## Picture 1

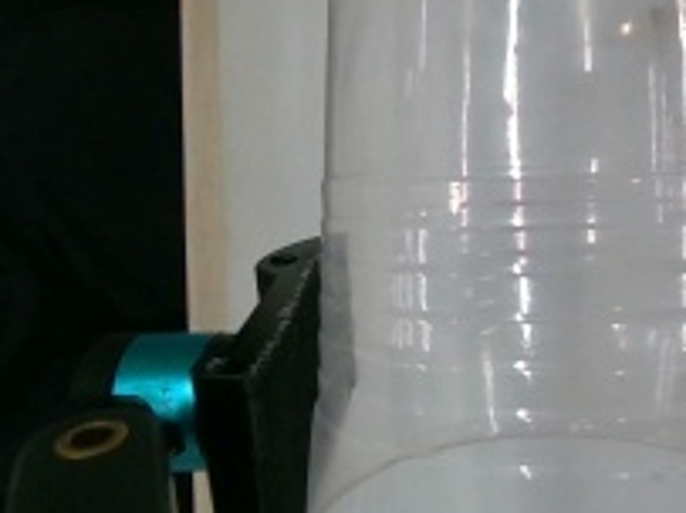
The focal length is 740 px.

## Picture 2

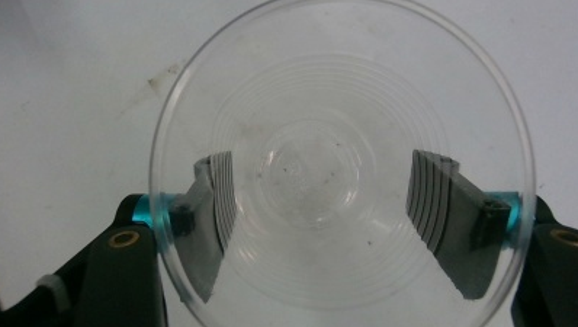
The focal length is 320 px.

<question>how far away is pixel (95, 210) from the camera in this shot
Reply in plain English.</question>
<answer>Around 7.8 inches.</answer>
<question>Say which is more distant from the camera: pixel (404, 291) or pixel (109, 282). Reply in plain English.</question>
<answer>Probably pixel (404, 291).</answer>
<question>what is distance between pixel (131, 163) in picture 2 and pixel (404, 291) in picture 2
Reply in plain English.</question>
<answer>7.4 inches</answer>
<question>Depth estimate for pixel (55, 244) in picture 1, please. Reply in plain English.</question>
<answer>That's 15.3 inches.</answer>
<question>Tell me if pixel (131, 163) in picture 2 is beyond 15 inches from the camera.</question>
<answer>No</answer>
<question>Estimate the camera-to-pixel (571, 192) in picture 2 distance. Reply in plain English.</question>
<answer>Approximately 7.9 inches.</answer>
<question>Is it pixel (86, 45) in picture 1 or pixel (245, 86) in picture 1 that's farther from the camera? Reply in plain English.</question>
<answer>That would be pixel (86, 45) in picture 1.</answer>
